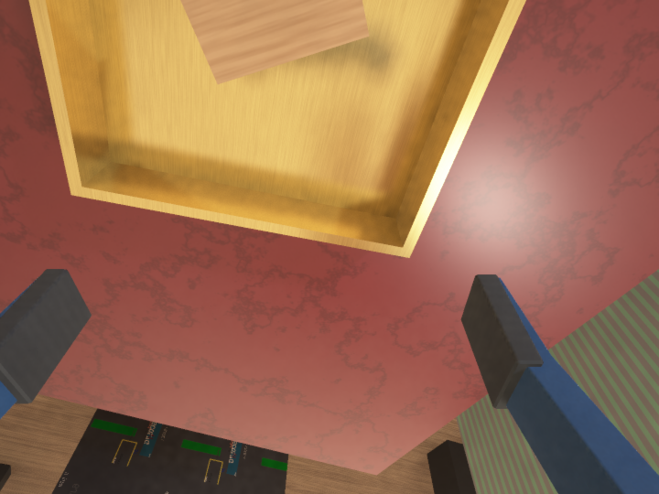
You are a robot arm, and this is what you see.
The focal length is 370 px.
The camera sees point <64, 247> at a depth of 278 millimeters.
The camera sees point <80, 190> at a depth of 208 millimeters.
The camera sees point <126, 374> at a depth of 374 millimeters.
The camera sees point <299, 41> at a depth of 154 millimeters.
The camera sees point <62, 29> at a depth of 168 millimeters.
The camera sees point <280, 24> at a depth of 150 millimeters.
